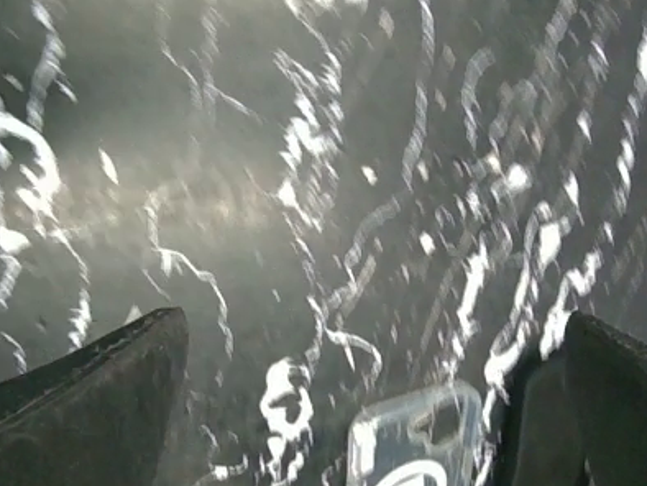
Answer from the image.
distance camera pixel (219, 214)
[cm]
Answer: The depth is 24.8 cm.
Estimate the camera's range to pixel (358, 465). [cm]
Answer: Depth: 33.1 cm.
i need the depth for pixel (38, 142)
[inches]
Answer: Close to 8.4 in.
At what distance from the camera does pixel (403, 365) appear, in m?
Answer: It's roughly 0.319 m from the lens.
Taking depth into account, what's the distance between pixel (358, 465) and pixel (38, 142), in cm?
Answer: Close to 21.8 cm.
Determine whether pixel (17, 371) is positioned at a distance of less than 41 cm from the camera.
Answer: Yes
